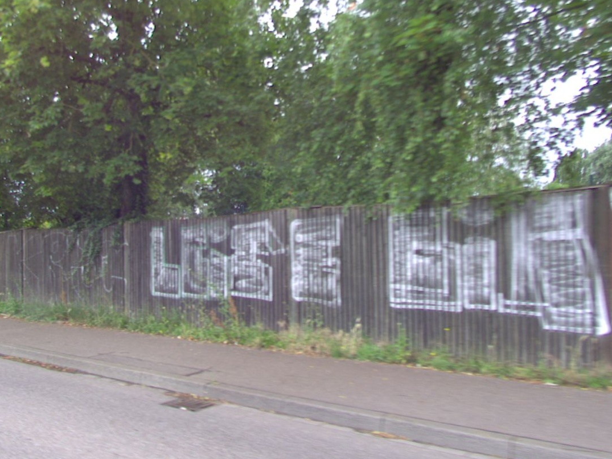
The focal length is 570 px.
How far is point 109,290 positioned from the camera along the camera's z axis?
1101 cm

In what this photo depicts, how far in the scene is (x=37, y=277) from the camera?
12.7 m

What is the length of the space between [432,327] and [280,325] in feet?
7.54

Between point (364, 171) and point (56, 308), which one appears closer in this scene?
point (364, 171)

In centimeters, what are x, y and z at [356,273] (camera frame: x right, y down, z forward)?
(67, 59, 802)

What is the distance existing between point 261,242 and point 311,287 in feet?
3.82

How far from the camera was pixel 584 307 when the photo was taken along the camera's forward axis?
6.48 m

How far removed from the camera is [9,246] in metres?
13.4

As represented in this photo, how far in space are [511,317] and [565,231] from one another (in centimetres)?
109

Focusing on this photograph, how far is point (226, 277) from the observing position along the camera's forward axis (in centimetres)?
878

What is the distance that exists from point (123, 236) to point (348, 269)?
5.04 m

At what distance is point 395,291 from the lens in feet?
25.2

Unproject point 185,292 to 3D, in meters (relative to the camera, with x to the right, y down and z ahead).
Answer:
(-2.12, 1.08, 9.79)

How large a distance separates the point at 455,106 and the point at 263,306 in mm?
4139

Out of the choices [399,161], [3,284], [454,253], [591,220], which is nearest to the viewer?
[591,220]

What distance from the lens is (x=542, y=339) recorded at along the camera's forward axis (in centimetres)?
673

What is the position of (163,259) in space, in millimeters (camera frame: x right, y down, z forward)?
(-2625, 530, 10183)

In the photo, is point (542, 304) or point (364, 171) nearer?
point (542, 304)

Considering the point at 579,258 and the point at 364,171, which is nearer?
the point at 579,258

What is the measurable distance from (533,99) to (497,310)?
231cm

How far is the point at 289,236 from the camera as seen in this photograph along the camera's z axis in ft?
28.3

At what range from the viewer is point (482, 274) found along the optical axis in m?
7.10

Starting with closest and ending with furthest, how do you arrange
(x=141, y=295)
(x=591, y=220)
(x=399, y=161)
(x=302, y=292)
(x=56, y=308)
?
(x=591, y=220), (x=399, y=161), (x=302, y=292), (x=141, y=295), (x=56, y=308)
